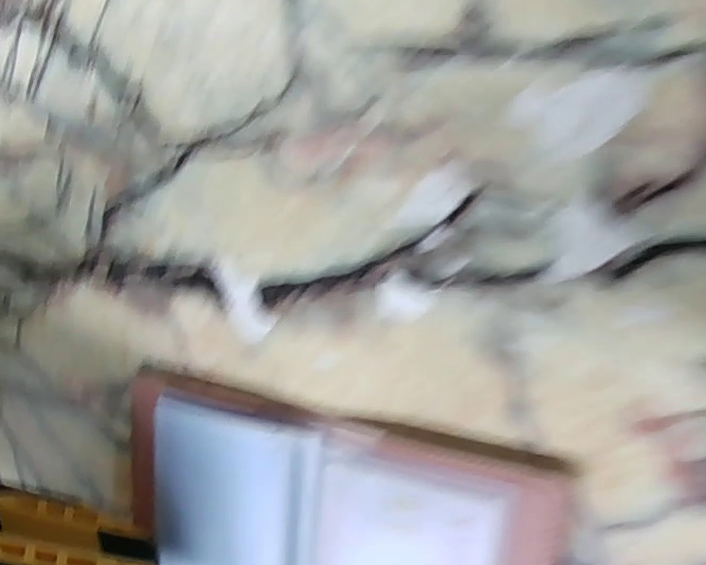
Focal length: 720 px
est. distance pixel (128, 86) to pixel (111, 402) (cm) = 12.4
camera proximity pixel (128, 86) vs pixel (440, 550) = pixel (440, 550)
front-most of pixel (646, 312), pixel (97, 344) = pixel (646, 312)
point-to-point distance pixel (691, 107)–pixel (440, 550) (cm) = 14.1
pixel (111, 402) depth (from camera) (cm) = 26.6
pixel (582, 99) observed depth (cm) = 18.3
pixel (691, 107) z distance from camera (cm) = 16.8
